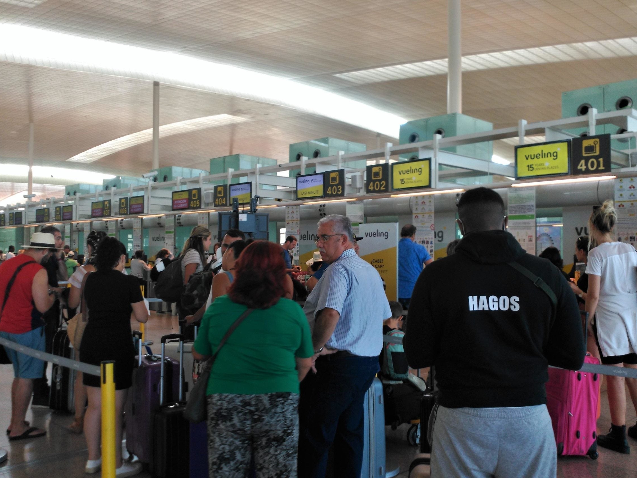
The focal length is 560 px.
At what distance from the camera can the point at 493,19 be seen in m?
14.9

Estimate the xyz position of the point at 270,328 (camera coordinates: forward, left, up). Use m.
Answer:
(2.60, 0.22, -0.41)

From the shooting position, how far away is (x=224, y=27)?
53.2ft

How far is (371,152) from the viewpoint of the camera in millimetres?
9464

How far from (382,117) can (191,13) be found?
14846 millimetres

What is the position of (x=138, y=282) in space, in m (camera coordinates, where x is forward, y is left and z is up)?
(4.11, 1.32, -0.32)

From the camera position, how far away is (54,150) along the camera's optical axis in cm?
3489

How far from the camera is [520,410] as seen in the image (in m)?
1.93

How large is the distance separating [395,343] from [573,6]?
12534mm

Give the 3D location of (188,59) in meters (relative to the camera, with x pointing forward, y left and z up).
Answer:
(20.03, 4.65, 6.41)

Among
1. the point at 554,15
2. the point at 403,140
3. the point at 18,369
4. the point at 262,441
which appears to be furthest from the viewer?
the point at 554,15

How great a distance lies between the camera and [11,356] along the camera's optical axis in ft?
16.2

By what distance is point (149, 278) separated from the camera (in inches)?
544

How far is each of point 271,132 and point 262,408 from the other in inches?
1158

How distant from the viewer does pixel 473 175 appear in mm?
11174

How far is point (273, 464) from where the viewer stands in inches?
104

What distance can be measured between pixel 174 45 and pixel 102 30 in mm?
2247

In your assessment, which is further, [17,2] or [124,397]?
[17,2]

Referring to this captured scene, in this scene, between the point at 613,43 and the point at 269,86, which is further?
the point at 269,86

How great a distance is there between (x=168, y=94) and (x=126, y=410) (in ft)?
68.5

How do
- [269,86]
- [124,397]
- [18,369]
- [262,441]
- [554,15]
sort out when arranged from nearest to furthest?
[262,441], [124,397], [18,369], [554,15], [269,86]

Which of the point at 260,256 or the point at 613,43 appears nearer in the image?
the point at 260,256

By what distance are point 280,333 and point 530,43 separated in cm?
1675
